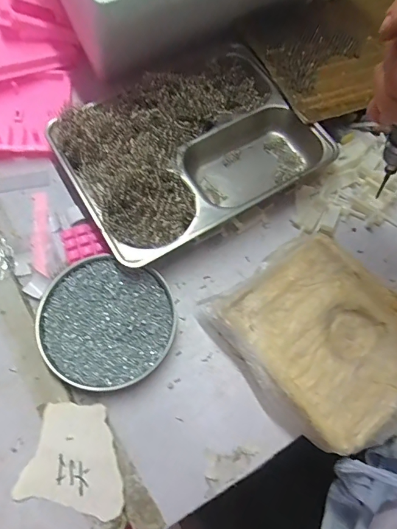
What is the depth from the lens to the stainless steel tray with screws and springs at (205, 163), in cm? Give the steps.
Opposite edges: (106, 242), (320, 126)
Physical span parallel to the image plane ≈ 28.6 cm
Apparent span = √((320 - 106)² + (242 - 126)²) = 243 px
Focal length ≈ 400 px
Distance from the camera = focal length · physical span / apparent span = 400 · 28.6 / 243 = 47.1 cm
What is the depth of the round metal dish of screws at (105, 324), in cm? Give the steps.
Opposite edges: (35, 323), (175, 323)
Physical span parallel to the image plane ≈ 14.4 cm
Apparent span = 175 - 35 = 140 px
Distance from the camera = focal length · physical span / apparent span = 400 · 14.4 / 140 = 41.1 cm
